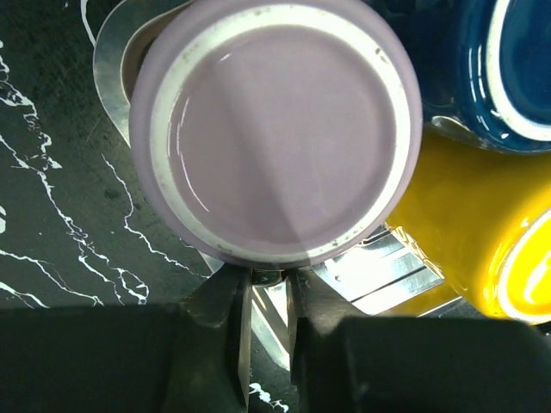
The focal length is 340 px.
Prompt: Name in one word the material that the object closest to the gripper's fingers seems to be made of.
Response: Ceramic.

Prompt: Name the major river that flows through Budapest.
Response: The Danube flows through Budapest.

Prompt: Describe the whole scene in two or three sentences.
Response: A lilac cup or mug with its base facing the camera sits right in front of a dark gripper. Parts of a blue and a yellow glazed piece are on the right, with shiny metallic items underneath. The surface below is black with white, marble-like veins.

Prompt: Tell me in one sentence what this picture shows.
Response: A gripper is at the edge of a lilac cup-like object, with blue and yellow glazed pieces beside it on a dark veined surface.

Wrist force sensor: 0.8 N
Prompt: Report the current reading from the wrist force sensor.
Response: The wrist force sensor reads 0.8 N.

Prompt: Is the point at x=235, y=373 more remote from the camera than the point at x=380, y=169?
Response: no

